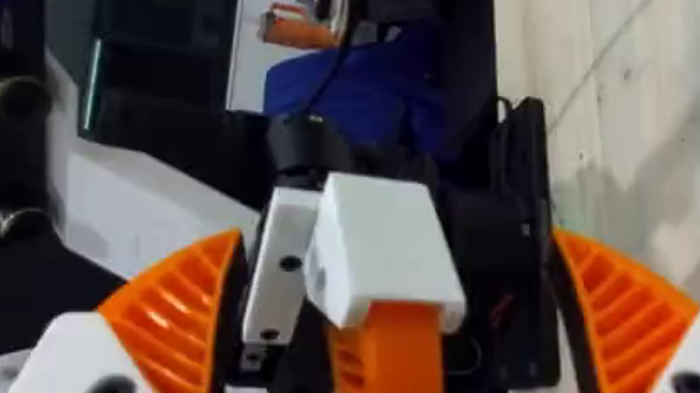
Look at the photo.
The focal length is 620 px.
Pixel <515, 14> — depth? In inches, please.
19.1 inches

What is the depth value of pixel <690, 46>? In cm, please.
28.8 centimeters

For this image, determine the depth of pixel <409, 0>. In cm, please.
80.4 centimeters

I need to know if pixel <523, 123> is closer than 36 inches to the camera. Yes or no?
Yes

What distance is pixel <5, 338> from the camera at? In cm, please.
154.3 centimeters

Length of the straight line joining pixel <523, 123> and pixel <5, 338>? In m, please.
1.528 meters

